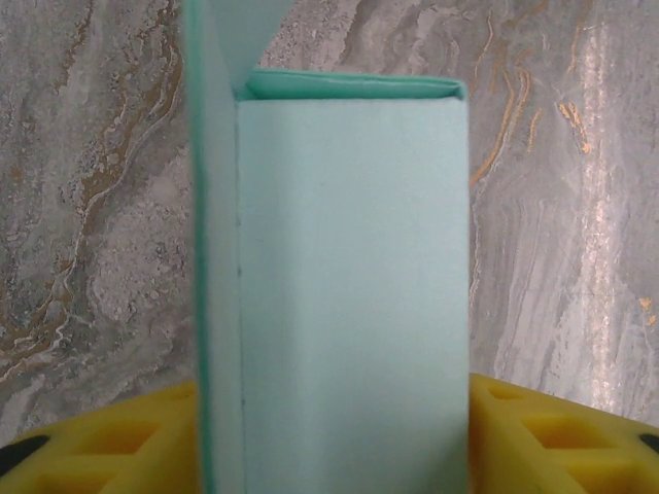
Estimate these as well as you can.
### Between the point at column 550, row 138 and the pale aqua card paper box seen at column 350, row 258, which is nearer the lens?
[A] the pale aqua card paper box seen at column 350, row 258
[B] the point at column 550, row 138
[A]

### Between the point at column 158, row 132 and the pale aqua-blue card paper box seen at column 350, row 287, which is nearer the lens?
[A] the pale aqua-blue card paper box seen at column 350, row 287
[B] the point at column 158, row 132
[A]

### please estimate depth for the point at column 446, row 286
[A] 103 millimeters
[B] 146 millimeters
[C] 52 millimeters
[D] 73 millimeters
[D]

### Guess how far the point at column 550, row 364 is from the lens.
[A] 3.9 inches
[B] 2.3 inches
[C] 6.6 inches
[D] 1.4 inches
[C]

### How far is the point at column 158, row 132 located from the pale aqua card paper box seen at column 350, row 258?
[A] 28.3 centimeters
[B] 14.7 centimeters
[B]

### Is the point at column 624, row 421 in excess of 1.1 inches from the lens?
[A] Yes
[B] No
[A]

